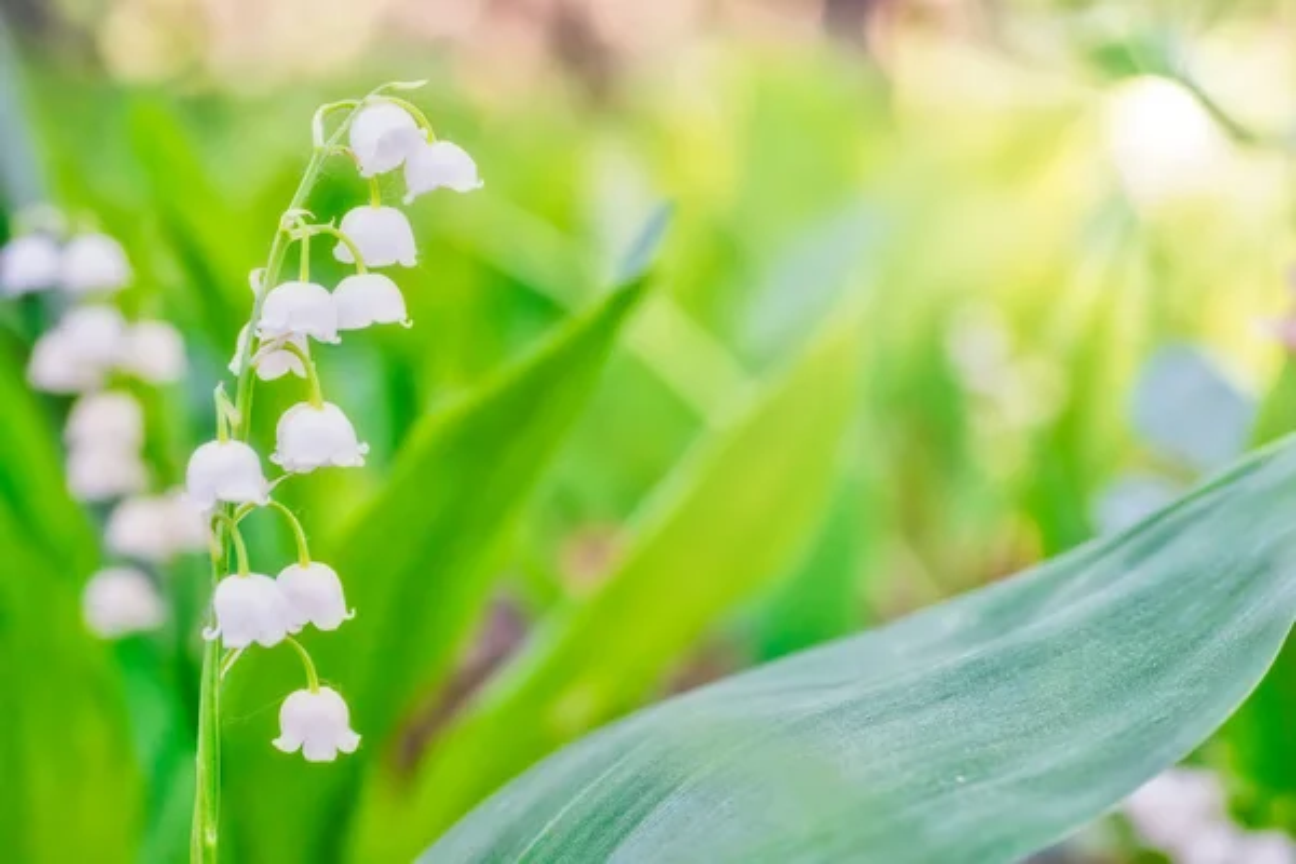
Can you tell how far the large green leaf at pixel (x=644, y=592) is from the camera? Round it. -> 12 inches
From where this photo was taken, how far away is the flower cluster at pixel (x=316, y=415)? Round it. -> 7 inches
How far does the camera sit from the drooping flower bell at pixel (x=316, y=439)? Round it. -> 7 inches
Less than 7 inches between the lens and the spot at pixel (x=396, y=631)? Write 1 for yes and 0 for no. -> 0
Range to the spot at pixel (x=1031, y=662)? Round it. -> 7 inches
distance from camera to the spot at pixel (x=93, y=465)? Round it. -> 10 inches
